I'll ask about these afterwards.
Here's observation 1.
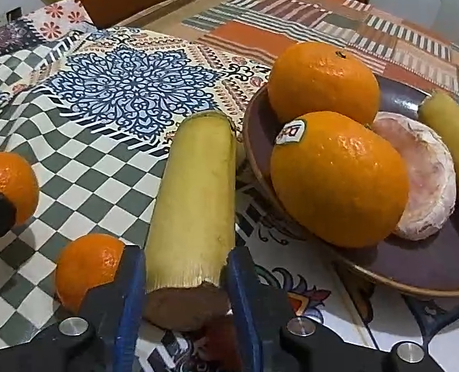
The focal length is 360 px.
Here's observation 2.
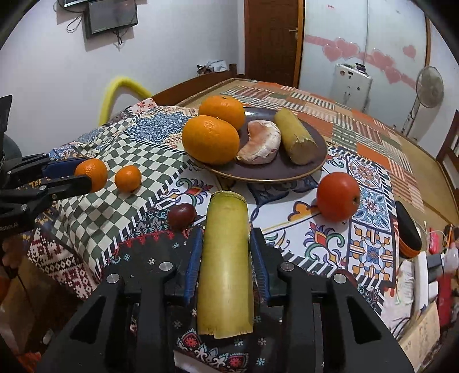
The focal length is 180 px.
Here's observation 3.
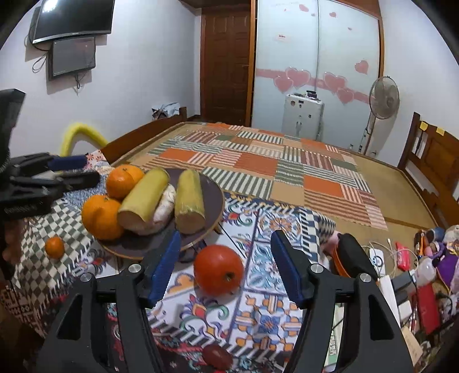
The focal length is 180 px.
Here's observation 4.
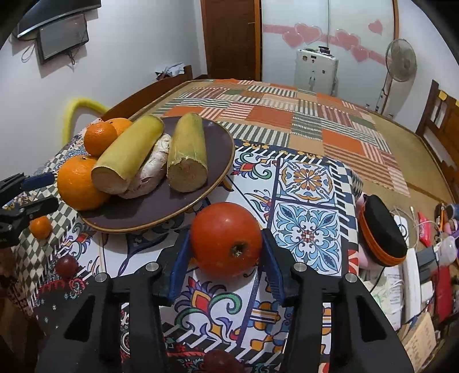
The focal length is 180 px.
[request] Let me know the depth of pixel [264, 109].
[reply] 71.2 centimetres.
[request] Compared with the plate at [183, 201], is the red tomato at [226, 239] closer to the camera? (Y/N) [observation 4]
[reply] Y.
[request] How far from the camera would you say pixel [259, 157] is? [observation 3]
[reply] 83.9 centimetres.
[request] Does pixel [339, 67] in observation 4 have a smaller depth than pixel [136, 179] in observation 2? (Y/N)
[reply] N.
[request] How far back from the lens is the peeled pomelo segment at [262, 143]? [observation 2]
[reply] 19.8 centimetres.
